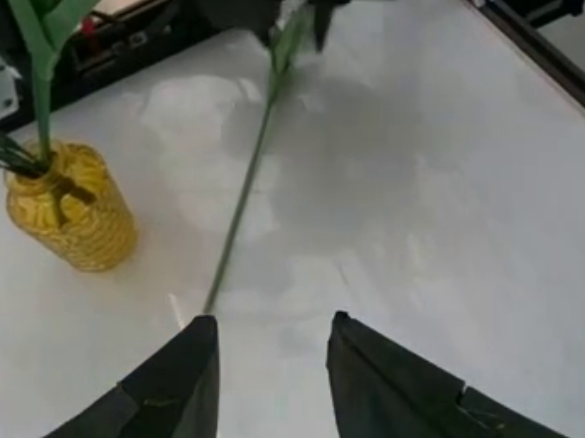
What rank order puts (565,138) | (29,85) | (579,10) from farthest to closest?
(579,10) → (29,85) → (565,138)

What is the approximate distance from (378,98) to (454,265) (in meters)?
0.152

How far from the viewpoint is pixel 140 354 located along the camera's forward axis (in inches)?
14.14

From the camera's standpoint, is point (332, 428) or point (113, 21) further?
point (113, 21)

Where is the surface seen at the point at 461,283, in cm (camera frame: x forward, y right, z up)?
(35.7, 10.5, -4.1)

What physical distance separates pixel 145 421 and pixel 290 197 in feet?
1.144

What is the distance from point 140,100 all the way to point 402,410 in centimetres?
45.8

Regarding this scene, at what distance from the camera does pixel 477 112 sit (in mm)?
423

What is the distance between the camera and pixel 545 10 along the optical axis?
0.667 m

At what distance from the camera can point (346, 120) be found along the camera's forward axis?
0.438 m

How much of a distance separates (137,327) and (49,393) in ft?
0.245

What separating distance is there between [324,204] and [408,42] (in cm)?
16.7

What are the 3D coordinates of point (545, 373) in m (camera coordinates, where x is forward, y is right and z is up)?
(0.323, 0.142, -0.088)

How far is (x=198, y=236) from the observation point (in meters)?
0.402

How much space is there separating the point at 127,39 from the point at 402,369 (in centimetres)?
48.9

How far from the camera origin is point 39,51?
0.825 ft

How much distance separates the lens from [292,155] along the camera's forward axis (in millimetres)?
427

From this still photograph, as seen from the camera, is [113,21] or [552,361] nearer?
[552,361]

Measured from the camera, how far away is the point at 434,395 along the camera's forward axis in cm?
7.3

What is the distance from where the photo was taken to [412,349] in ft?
1.114

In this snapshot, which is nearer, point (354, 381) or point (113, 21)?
point (354, 381)

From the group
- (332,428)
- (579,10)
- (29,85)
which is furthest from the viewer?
(579,10)

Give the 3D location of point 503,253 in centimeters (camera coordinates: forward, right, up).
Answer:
(36.4, 13.2, -2.2)
